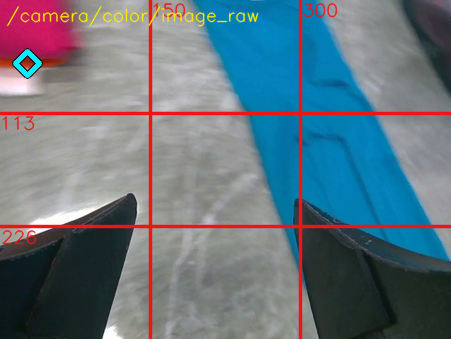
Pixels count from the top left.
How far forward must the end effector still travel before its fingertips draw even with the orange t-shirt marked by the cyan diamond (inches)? 8.2 inches
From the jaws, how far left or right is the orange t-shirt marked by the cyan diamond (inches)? Left by 8.7 inches
